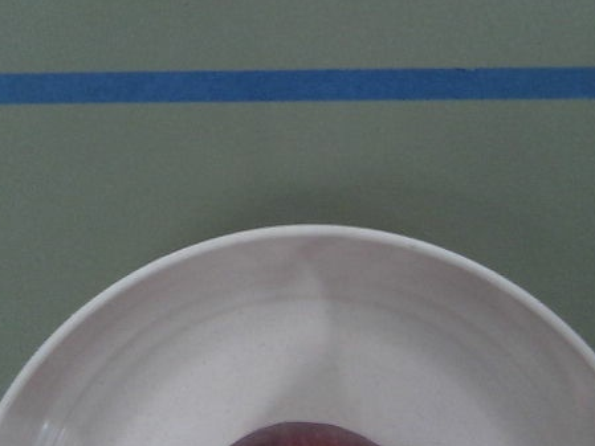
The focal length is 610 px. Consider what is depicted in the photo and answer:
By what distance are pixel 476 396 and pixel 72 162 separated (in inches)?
5.74

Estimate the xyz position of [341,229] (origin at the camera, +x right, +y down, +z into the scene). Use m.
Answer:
(0.012, 0.002, 0.170)

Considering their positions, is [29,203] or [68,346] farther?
[29,203]

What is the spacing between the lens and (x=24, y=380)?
167mm

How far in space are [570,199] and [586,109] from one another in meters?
0.029

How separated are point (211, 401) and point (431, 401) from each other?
2.65 inches

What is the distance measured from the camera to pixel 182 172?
0.644 feet

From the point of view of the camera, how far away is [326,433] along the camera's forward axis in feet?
0.483

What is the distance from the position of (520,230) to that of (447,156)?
0.106 ft

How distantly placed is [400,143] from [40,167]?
0.115m

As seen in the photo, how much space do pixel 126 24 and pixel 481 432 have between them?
169 mm

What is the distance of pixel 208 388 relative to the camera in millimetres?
187

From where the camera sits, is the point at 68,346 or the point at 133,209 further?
the point at 133,209

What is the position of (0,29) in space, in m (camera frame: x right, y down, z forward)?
(-0.096, -0.063, 0.199)

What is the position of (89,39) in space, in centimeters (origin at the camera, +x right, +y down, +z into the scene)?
(-6.7, -5.9, 19.8)

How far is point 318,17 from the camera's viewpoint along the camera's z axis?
198 mm

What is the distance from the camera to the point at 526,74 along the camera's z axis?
0.198 metres

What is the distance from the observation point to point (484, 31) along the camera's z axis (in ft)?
0.650

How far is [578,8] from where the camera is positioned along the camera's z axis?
19.9cm

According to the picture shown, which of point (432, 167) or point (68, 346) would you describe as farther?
point (432, 167)

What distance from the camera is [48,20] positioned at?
19.9 centimetres
